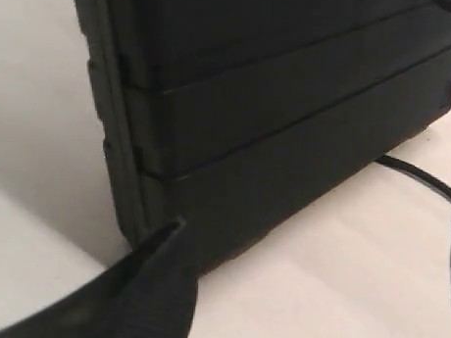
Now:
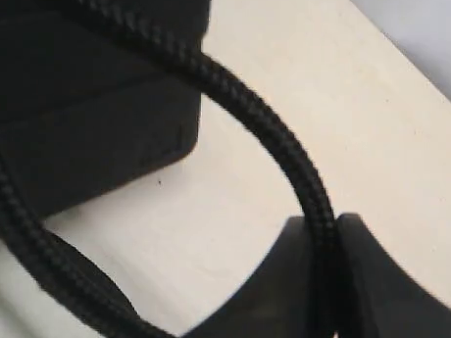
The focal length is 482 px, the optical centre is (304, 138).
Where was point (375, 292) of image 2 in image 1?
on the gripper
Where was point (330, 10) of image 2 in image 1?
out of view
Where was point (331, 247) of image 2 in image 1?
on the gripper
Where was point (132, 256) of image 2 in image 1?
[436, 179]
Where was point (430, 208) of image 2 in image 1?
out of view
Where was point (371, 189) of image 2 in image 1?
out of view
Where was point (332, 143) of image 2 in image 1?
out of view
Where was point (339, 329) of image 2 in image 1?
on the gripper
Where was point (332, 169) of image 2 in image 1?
out of view
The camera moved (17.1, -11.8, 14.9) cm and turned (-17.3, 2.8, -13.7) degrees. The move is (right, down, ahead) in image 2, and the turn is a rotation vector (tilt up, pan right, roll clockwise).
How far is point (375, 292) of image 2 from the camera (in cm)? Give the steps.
Match in image 1: it moves with the camera, so can't triangulate
Depth by eye ≈ 7.8 cm
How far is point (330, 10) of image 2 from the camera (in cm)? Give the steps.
Match in image 1: out of view, so can't triangulate
Depth by eye ≈ 38.1 cm
